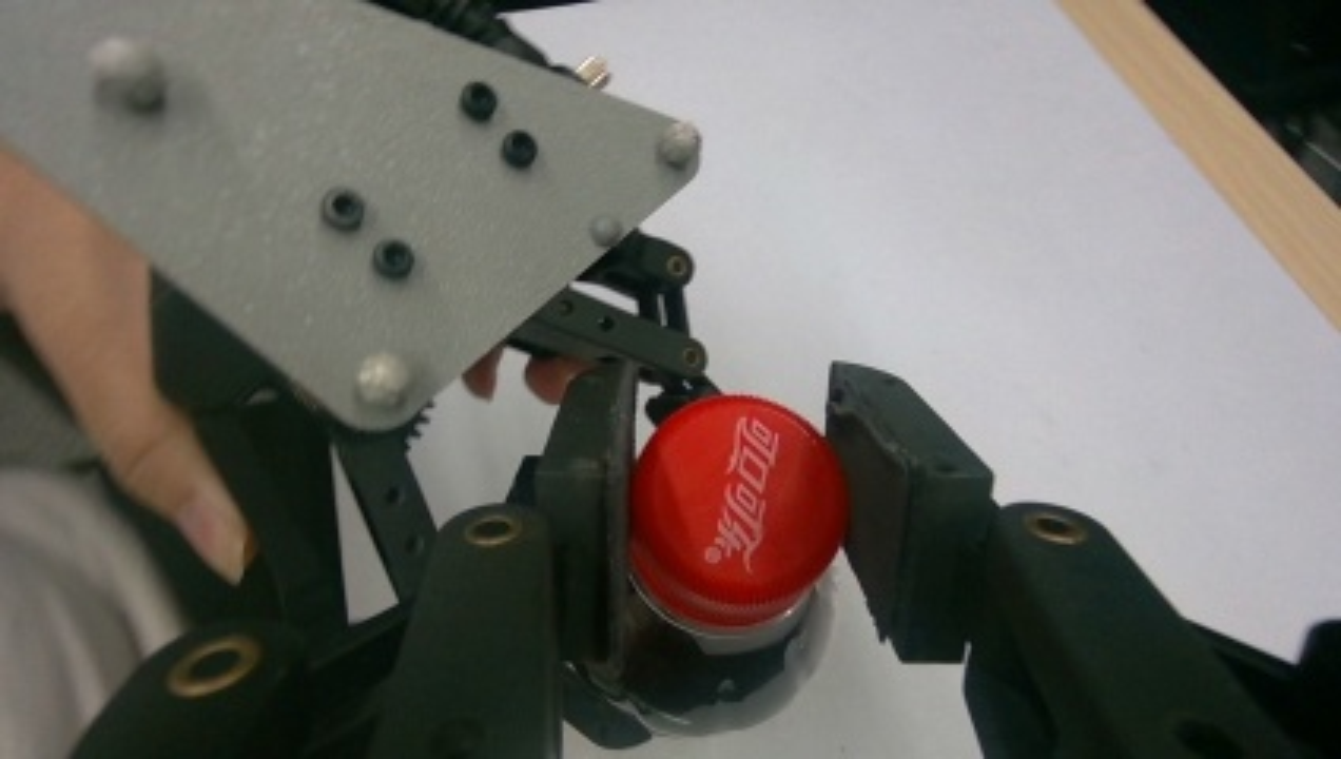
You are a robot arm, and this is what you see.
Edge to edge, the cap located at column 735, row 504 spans 2.7 cm.
